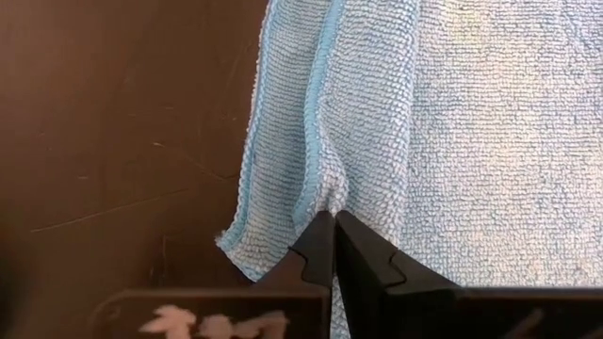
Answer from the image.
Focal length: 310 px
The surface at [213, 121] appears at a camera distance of 121 millimeters.
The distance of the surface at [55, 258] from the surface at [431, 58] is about 166 millimeters.
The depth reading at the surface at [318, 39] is 124 millimeters.
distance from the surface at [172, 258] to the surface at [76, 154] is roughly 55 millimeters
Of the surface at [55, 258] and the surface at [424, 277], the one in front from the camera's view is the surface at [424, 277].
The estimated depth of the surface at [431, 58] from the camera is 126 millimeters.
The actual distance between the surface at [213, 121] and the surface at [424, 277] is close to 94 millimeters.
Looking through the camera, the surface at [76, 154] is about 116 millimeters away.
